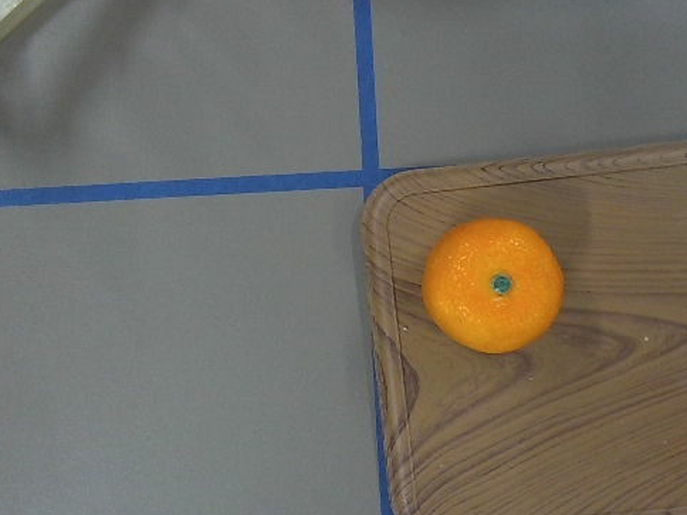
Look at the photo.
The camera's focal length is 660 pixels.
The picture puts the point at 351,338 at a depth of 39 centimeters.
The distance from the orange near 494,285 to the brown wooden board near 609,433 is 12 centimeters.
From where the picture was taken, the brown wooden board near 609,433 is about 37 centimeters away.
When the point at 328,256 and the orange near 494,285 are compared by camera distance, the farther is the point at 328,256.
The distance between the lens and the point at 215,430 is 39 centimeters.
